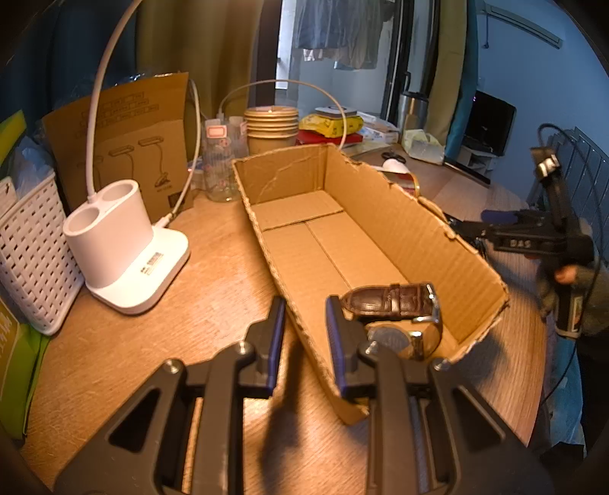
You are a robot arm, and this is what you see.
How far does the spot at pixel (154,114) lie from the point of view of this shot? 17.6 centimeters
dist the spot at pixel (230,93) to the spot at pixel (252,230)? 26.5 centimeters
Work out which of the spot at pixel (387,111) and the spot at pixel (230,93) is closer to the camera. the spot at pixel (230,93)
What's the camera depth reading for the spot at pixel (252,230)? 24.8 centimeters
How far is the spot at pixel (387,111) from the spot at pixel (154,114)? 115.6 centimeters
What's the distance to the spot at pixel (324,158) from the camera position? 28.1 centimeters
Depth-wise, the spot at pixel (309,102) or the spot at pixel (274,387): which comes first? the spot at pixel (274,387)
